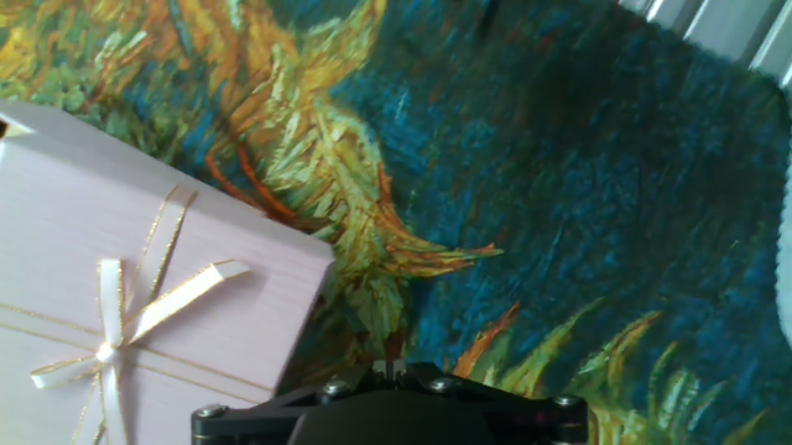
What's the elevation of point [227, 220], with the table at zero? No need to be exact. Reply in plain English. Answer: Relative to the table, the height of point [227, 220] is 7 cm.
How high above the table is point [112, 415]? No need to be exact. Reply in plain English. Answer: Measured up from the table, point [112, 415] is at 8 cm.
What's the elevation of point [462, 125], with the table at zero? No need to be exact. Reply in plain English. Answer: Relative to the table, the height of point [462, 125] is 0 cm.
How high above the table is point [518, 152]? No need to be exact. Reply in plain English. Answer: Relative to the table, the height of point [518, 152] is 0 cm.
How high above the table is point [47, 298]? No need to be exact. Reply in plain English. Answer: Measured up from the table, point [47, 298] is at 9 cm.
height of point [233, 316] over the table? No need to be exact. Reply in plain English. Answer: Measured up from the table, point [233, 316] is at 7 cm.
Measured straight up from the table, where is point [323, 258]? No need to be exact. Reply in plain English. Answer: Relative to the table, the height of point [323, 258] is 6 cm.
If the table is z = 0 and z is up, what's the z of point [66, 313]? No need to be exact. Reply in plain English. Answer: Relative to the table, the height of point [66, 313] is 9 cm.
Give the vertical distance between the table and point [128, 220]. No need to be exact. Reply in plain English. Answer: Measured up from the table, point [128, 220] is at 9 cm.
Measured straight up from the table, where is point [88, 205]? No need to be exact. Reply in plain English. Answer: Point [88, 205] is 9 cm above the table.
